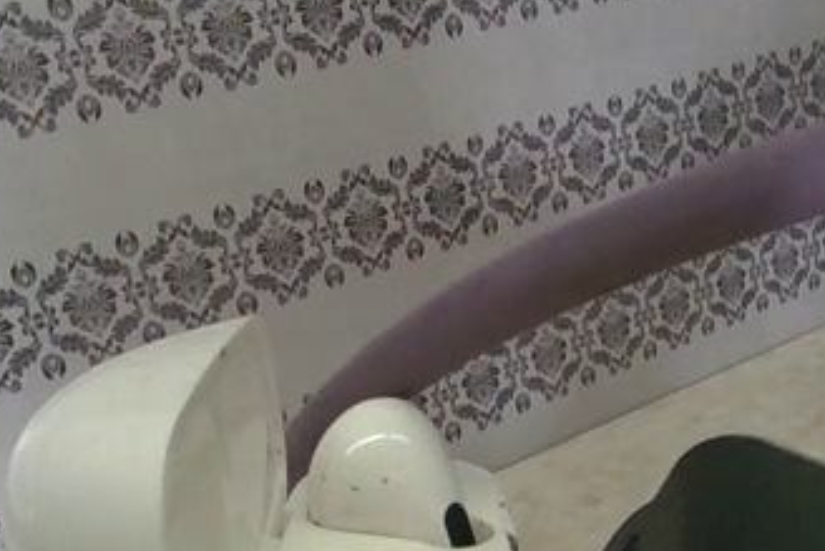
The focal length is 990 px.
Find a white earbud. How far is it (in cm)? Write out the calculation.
Pixel: (383, 479)
Edge pixels: (310, 473), (454, 473)
Size in the image = 454 - 310 = 144 px
Physical size: about 1.2 cm
Depth = focal length * physical size / size in the image = 990 * 1.2 / 144 = 8.2 cm
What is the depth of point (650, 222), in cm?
8.3
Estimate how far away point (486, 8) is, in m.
0.651
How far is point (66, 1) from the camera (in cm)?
53.6
